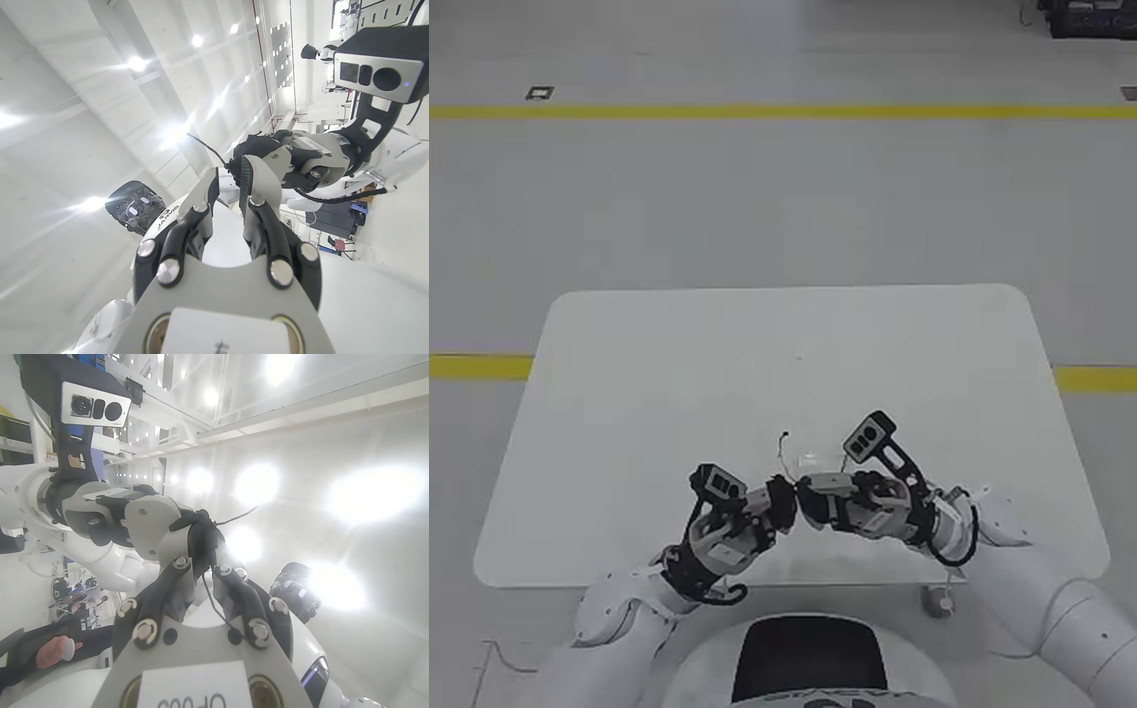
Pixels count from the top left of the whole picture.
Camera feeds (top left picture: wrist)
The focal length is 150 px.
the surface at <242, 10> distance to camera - 463 cm.
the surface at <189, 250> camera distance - 7 cm.
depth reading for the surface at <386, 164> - 18 cm.
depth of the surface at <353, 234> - 427 cm.
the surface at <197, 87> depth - 429 cm.
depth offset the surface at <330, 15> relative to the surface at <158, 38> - 89 cm.
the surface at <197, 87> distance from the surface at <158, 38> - 129 cm.
